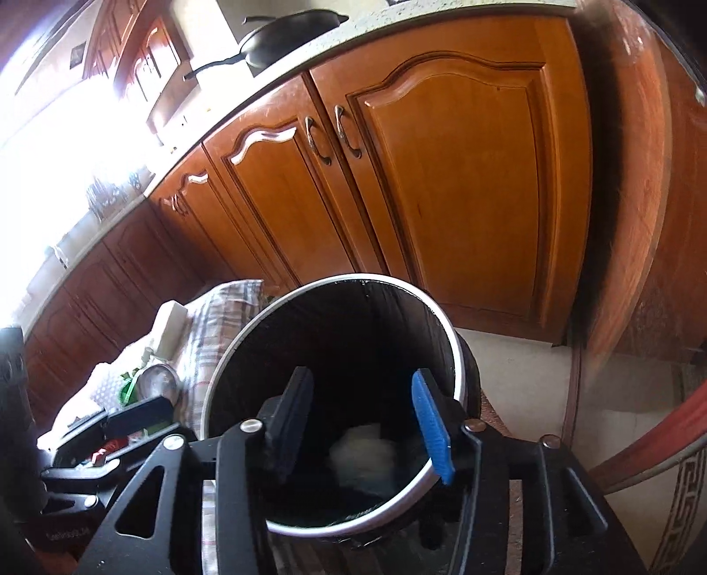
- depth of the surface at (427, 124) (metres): 0.360
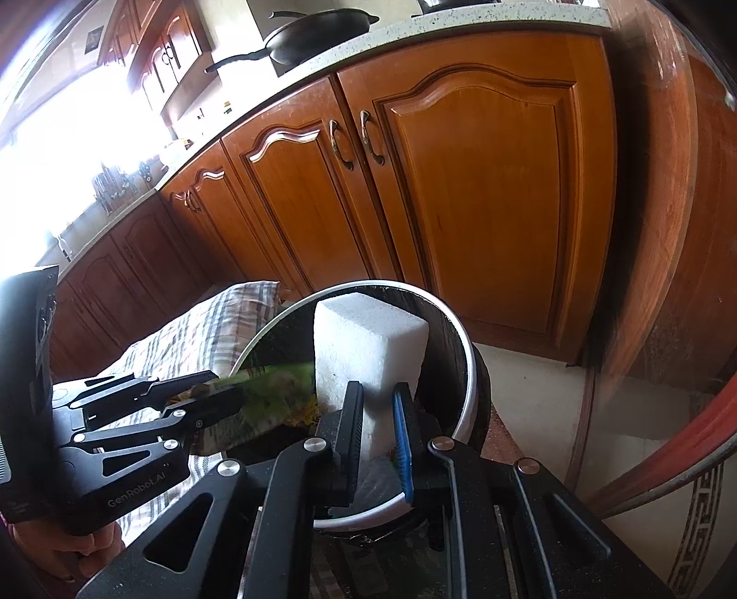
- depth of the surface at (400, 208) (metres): 0.540
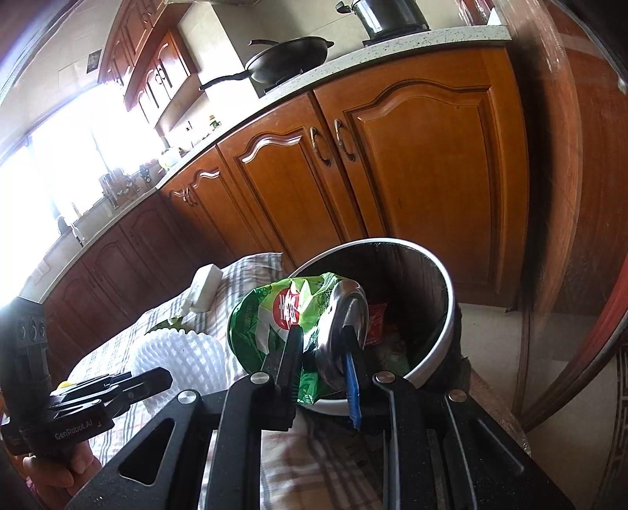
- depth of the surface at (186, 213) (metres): 1.248
